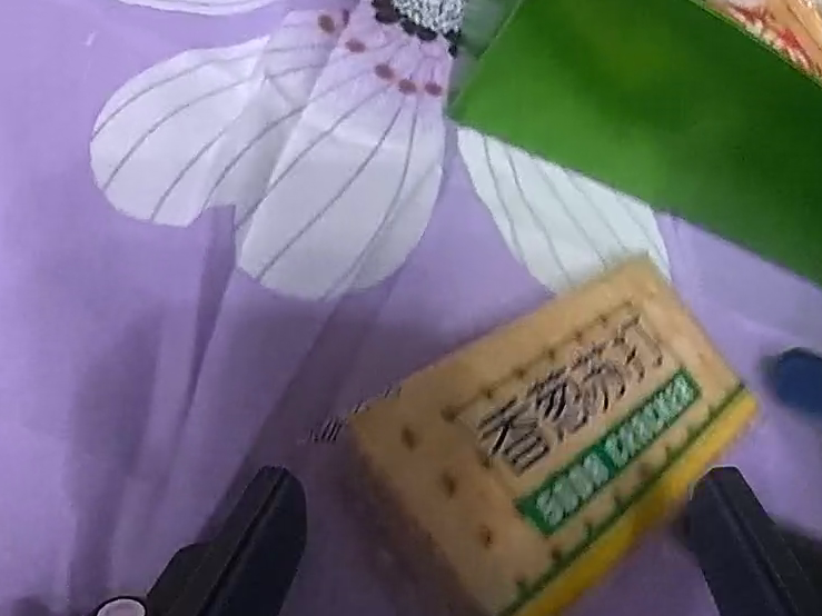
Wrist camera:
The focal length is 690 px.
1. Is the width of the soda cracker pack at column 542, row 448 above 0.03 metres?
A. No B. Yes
B. Yes
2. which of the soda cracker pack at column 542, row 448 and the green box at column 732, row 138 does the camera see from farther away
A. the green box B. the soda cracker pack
A. the green box
